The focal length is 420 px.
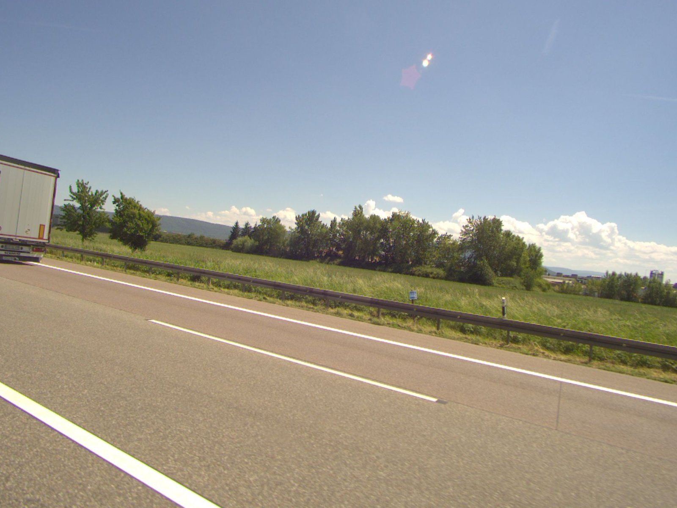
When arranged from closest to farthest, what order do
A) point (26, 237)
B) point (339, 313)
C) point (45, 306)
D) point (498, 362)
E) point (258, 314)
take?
point (45, 306) → point (498, 362) → point (258, 314) → point (339, 313) → point (26, 237)

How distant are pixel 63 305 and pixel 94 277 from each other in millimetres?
8432

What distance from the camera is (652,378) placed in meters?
10.0

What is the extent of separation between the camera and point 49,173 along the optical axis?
629 inches

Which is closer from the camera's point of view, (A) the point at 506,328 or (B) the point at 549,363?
(B) the point at 549,363

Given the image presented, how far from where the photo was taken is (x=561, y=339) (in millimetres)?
11354

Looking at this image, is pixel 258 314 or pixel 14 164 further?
pixel 14 164

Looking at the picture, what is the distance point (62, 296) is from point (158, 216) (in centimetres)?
2209

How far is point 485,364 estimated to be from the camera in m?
8.76

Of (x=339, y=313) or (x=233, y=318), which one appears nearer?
(x=233, y=318)

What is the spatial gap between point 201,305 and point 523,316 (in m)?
10.8

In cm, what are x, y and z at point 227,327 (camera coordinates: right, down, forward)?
(-237, 151, 870)

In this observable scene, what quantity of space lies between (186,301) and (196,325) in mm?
4073

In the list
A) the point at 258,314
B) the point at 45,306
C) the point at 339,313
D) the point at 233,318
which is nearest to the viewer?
the point at 45,306

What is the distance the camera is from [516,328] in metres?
11.9

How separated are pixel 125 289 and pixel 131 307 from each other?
3.88 meters

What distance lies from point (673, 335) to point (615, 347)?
3.91 m

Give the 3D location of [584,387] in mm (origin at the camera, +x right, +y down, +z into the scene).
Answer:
(4498, 2356, 7900)

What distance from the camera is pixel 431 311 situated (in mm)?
12945

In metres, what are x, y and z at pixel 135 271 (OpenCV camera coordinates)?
(-11.27, 0.94, 22.47)

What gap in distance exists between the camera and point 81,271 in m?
17.3

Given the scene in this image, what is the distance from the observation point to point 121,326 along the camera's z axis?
7272mm

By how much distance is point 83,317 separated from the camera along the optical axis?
7.55m
